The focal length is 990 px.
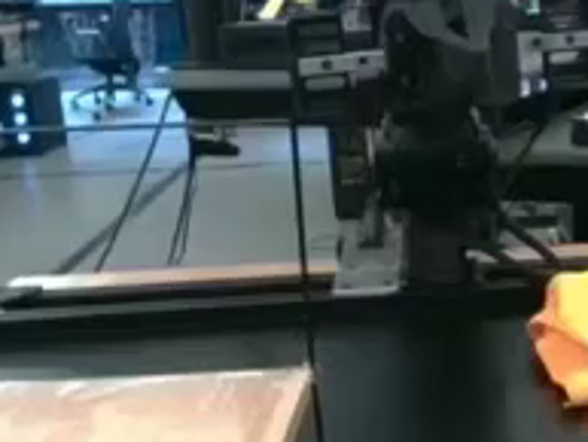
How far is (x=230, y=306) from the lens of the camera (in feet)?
2.579

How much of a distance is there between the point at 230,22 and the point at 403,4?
2.595 ft

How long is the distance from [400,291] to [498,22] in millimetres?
273

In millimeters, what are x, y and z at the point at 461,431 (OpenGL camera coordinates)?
(93, -119, -548)

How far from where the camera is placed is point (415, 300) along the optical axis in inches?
29.81

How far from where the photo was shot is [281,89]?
123.1 centimetres

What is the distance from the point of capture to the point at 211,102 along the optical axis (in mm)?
1299

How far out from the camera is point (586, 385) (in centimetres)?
56.6

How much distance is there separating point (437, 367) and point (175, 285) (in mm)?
287

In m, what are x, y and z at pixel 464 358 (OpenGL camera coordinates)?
(0.114, -0.092, -0.657)

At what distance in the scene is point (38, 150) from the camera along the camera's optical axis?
573.6 centimetres

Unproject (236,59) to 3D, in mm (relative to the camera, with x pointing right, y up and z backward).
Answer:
(-65, 200, -1312)

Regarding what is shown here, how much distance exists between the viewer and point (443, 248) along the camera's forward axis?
755 mm

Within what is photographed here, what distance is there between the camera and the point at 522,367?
2.060 ft

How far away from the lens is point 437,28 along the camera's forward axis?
0.546 m
